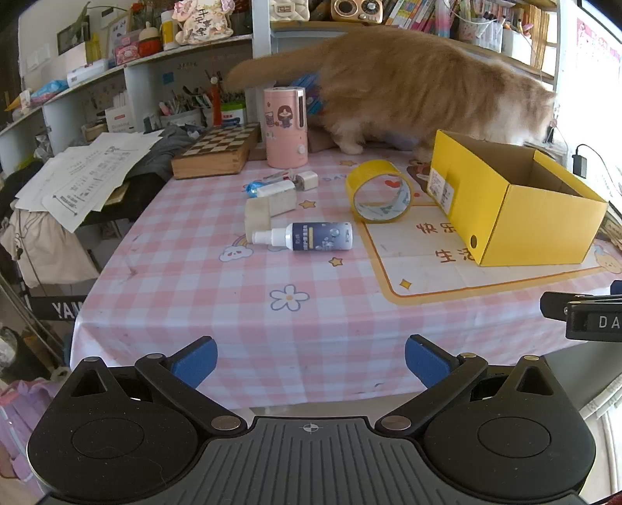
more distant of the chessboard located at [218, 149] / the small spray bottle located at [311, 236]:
the chessboard
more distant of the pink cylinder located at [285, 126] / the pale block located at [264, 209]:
the pink cylinder
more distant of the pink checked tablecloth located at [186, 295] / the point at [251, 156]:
the point at [251, 156]
